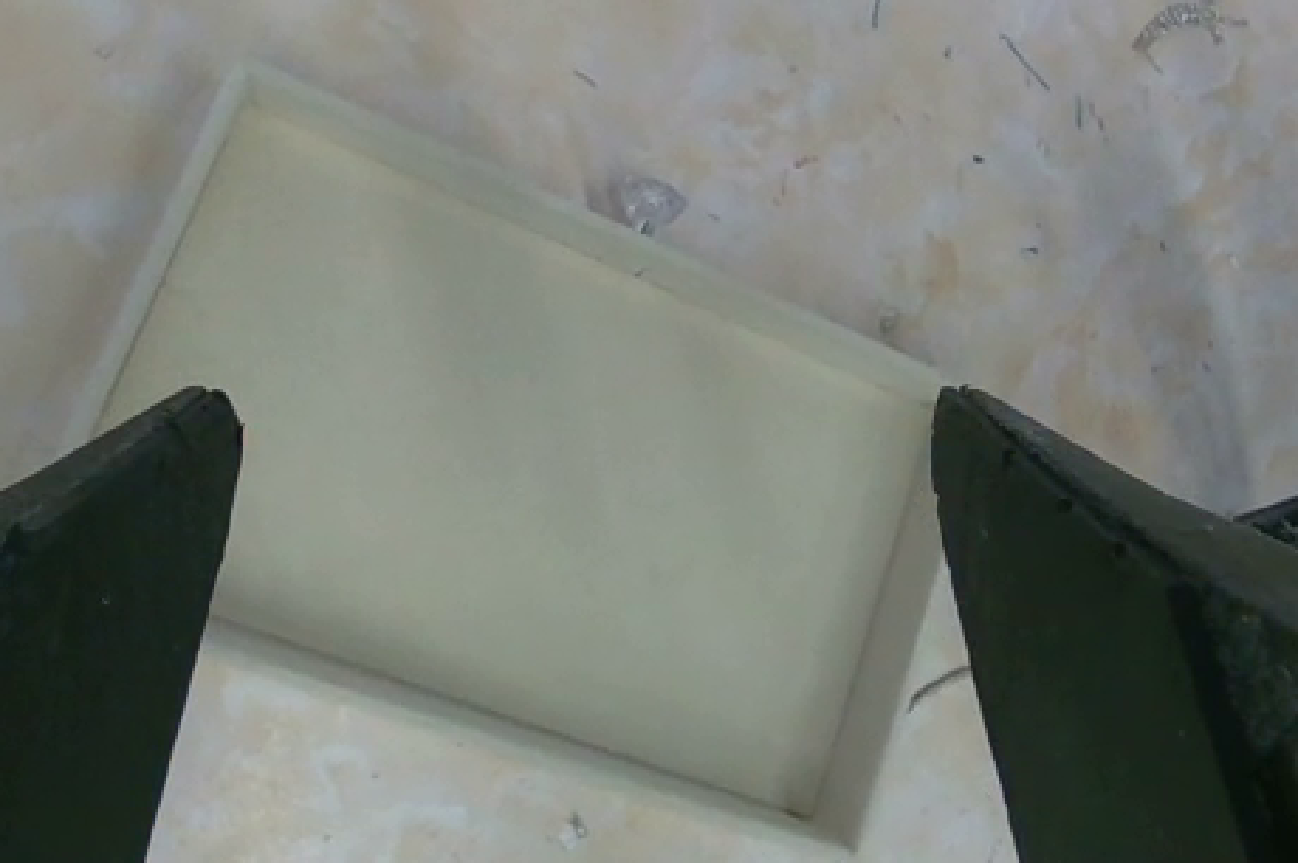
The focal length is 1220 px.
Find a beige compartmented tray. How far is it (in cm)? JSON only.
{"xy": [588, 545], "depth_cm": 33.2}
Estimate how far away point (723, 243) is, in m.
0.358
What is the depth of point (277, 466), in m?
0.309
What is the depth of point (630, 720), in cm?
33.0
